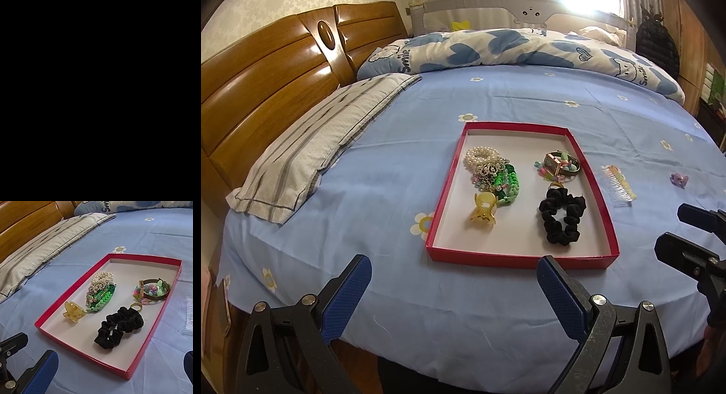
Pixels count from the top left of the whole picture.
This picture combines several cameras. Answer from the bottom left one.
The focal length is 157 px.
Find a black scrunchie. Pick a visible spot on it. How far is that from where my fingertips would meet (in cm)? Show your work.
Where the fingertips would meet: pixel (121, 350), depth ~ 12.9 cm
Black scrunchie: pixel (120, 327), depth ~ 24.0 cm
Forward = object depth - fingertip depth = 24.0 - 12.9 = 11.1 cm
Right of the fingertips ~ -0.1 cm
Down from the fingertips ~ -0.6 cm
Straight-line distance = sqrt(forward**2 + right**2 + down**2) = sqrt(11.1**2 + (-0.1)**2 + (-0.6)**2) = 11.1 cm
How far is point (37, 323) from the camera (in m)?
0.28
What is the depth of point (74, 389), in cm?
19.9
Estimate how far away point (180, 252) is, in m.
0.40
